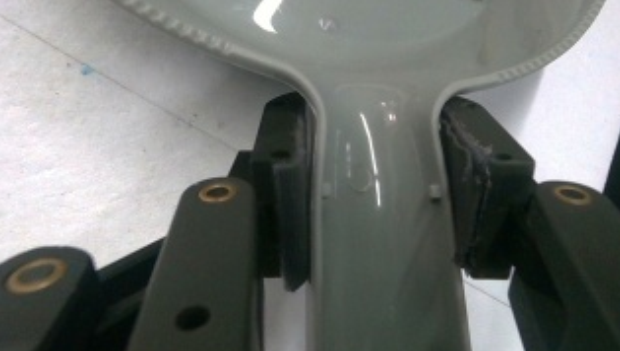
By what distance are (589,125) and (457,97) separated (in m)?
0.074

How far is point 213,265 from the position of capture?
0.203ft

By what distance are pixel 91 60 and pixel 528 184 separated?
4.29 inches

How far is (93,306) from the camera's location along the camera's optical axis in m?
0.063

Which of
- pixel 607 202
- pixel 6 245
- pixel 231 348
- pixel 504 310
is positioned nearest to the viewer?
pixel 231 348

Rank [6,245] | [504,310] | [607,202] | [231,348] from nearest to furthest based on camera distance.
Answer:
1. [231,348]
2. [607,202]
3. [6,245]
4. [504,310]

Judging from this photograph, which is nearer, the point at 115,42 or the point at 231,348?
the point at 231,348

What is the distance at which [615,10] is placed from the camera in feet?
0.519

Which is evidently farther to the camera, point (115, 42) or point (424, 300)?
point (115, 42)

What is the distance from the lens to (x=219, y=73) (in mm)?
120

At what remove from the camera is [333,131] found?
9.9 centimetres

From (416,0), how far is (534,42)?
0.037 metres

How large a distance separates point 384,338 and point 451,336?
0.042 feet

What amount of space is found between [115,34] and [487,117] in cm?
9.8

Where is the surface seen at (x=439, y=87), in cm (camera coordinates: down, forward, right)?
(-2.2, 10.7, 3.3)

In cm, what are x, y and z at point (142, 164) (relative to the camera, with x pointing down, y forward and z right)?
(-0.3, 11.2, -4.2)

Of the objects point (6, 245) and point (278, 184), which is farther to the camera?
point (6, 245)

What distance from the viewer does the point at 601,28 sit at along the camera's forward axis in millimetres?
155

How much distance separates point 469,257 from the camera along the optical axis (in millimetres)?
84

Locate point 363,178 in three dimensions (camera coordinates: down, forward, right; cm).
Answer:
(0.1, 9.4, 1.2)

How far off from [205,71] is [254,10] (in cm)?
2.2

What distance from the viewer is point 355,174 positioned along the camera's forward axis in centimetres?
9.4

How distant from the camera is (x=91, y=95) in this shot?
0.113m
